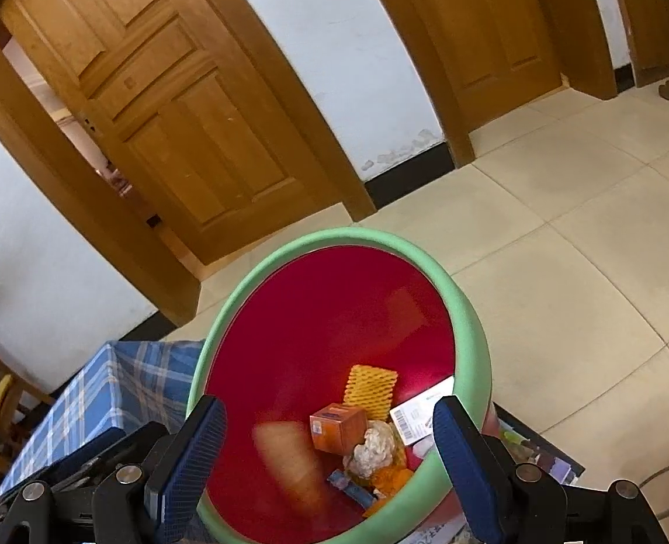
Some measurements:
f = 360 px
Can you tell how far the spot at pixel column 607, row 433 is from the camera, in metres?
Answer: 0.481 m
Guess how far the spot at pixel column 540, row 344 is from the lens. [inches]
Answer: 27.1 in
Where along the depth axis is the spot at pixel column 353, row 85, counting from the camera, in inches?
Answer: 42.2 in
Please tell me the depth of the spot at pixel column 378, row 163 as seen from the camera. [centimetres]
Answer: 126.0 cm
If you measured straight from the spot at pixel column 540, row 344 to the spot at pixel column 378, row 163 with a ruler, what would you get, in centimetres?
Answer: 84.1 cm
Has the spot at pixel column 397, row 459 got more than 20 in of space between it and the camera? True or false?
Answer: false
